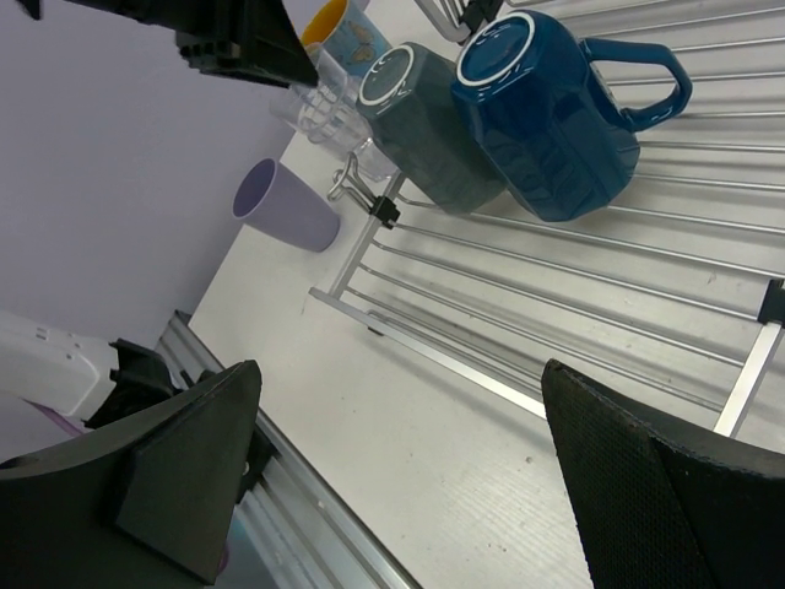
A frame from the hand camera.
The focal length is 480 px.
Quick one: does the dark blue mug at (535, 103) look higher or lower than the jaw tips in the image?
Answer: higher
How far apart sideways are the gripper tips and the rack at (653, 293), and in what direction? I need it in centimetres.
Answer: right by 16.3 centimetres
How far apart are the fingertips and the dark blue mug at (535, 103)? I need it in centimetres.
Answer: 16.7 centimetres
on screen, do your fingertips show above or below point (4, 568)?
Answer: above
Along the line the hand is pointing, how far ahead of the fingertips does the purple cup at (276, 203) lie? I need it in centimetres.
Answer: 31.7 centimetres
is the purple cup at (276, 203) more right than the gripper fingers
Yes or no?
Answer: no
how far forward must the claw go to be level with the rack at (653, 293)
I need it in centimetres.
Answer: 12.1 centimetres
